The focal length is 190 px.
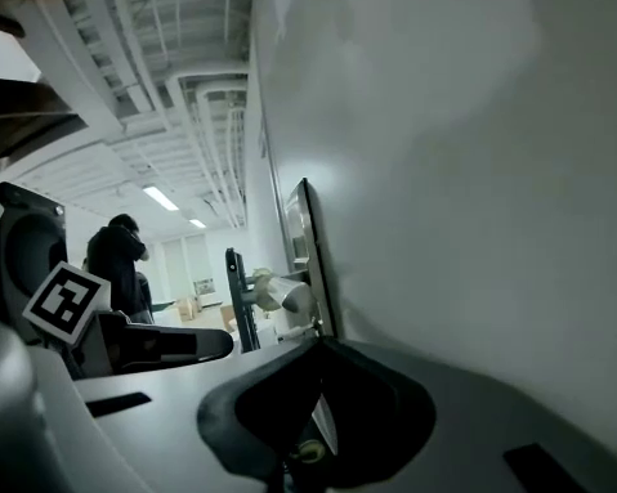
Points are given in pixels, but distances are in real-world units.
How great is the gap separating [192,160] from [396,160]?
295.1 cm

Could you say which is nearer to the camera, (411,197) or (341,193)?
(411,197)

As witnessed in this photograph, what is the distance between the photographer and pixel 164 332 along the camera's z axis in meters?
0.138

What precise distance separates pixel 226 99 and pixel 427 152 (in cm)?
174.6

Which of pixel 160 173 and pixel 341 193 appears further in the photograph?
pixel 160 173

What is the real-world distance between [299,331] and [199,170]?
3.114 metres

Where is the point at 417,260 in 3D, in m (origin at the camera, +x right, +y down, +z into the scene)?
(0.063, 0.008, 0.101)

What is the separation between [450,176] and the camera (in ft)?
0.239

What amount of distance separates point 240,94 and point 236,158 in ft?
3.382

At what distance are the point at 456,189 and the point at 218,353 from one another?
21.9 cm

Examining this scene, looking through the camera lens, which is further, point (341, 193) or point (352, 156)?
point (341, 193)

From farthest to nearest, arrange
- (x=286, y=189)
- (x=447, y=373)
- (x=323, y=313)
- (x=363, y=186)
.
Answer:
1. (x=286, y=189)
2. (x=323, y=313)
3. (x=363, y=186)
4. (x=447, y=373)

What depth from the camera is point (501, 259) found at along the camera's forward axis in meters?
0.058

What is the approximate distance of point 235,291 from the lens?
21.75 inches

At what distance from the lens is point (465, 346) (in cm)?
7.7

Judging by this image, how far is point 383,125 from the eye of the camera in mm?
102

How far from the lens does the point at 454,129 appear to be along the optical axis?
0.064 meters

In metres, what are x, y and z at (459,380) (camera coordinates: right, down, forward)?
(0.084, 0.077, 0.079)

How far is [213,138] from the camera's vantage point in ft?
5.168

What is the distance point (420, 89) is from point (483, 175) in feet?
0.179

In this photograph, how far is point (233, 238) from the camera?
5.225 m

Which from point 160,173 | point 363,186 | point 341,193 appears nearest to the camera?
point 363,186

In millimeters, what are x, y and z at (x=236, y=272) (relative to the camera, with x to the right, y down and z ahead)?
(-213, 76, 559)
